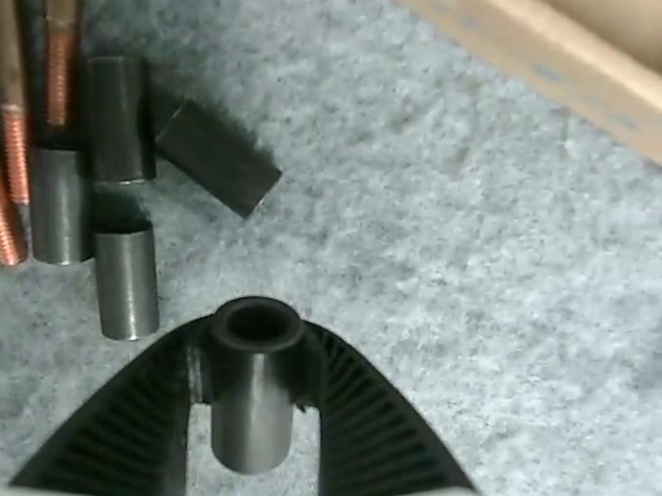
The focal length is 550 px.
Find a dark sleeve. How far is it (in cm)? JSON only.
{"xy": [252, 409], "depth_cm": 11.3}
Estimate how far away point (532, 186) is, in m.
0.16
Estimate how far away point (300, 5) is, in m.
0.15
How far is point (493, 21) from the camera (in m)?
0.12
